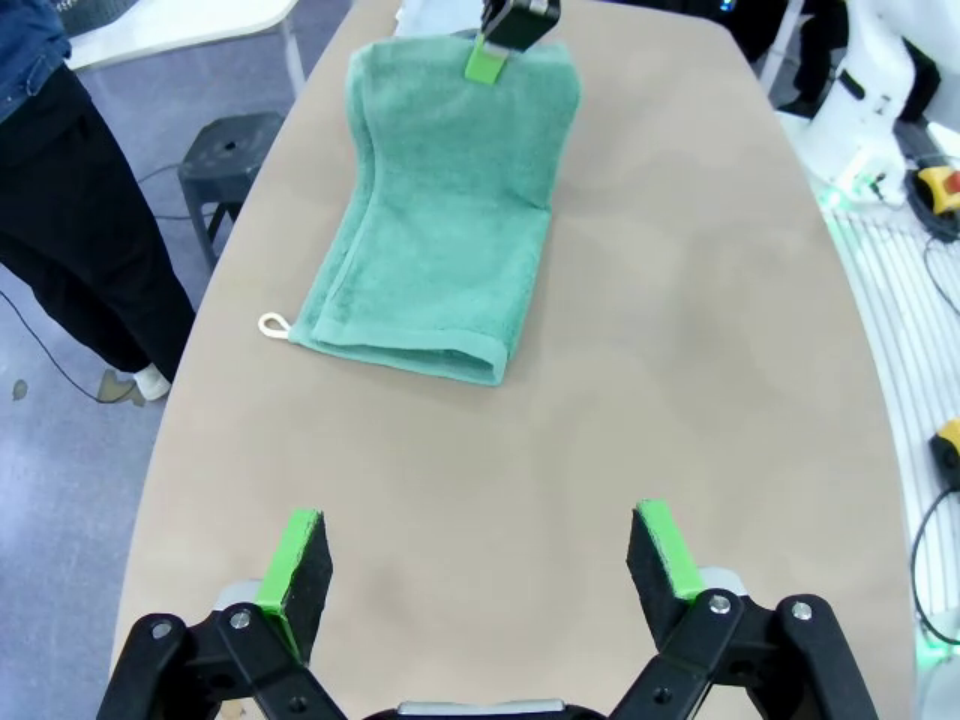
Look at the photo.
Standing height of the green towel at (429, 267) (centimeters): 15.7
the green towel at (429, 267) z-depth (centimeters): 43.8
